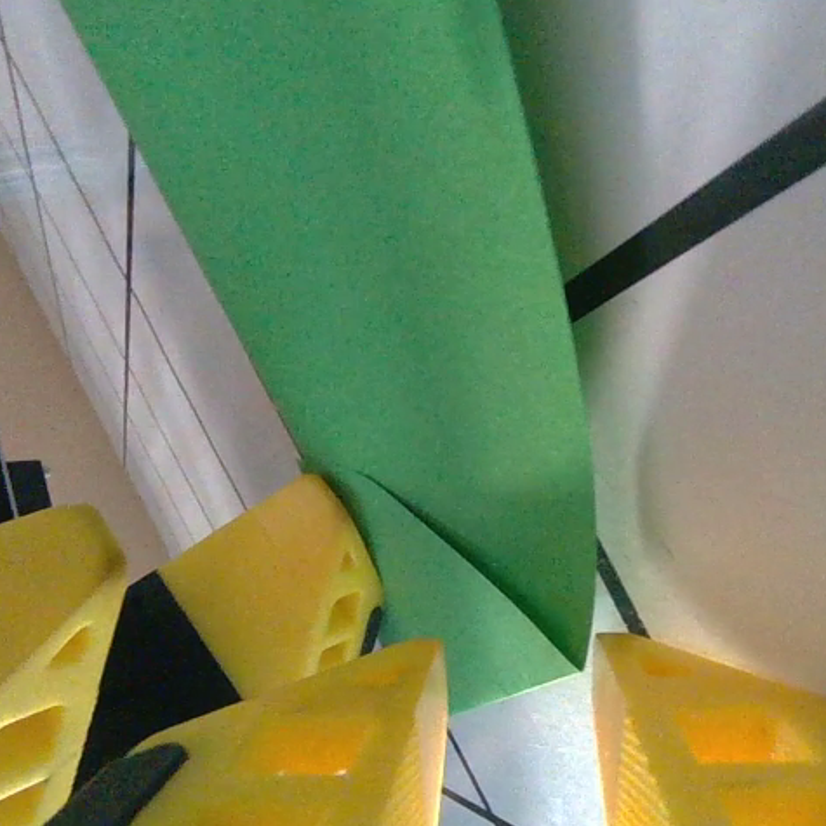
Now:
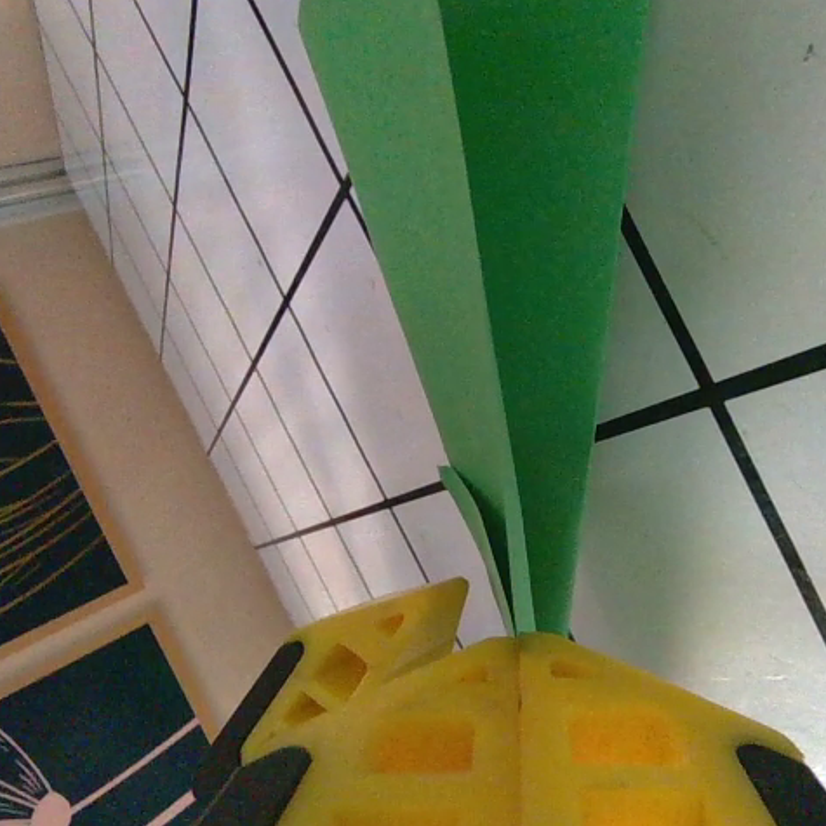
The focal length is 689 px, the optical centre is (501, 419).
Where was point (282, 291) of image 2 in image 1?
[123, 272]
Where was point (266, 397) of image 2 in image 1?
[145, 403]
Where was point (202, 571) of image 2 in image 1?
hidden
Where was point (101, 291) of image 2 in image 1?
[11, 293]
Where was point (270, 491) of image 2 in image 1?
[171, 506]
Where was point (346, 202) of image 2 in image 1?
[138, 146]
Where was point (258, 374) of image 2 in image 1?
[131, 374]
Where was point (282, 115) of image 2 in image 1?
[69, 44]
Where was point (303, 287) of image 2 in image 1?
[136, 264]
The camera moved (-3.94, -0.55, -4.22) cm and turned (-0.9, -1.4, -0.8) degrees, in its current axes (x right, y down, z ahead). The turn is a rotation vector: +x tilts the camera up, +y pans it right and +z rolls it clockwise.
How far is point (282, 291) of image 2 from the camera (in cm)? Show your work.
Match in image 1: (123, 272)
Lens distortion: small
Corrected for the turn = (123, 272) rotated by (0.9, 1.4, 0.8) degrees = (145, 258)
Shift in x = 145 - 282 = -137 px
Pixels from centre = 145 - 501 = -356 px
Depth = (focal length * move right - pixels from centre * move ahead) / shift = (689 * (-3.94) - (-356) * (-4.22)) / (-137) = (-2714.66 - 1502.32) / (-137) = -4216.98 / (-137) = 30.8 cm
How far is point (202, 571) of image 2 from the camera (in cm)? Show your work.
Match in image 1: hidden, so can't triangulate
Estimated depth ≈ 68.6 cm
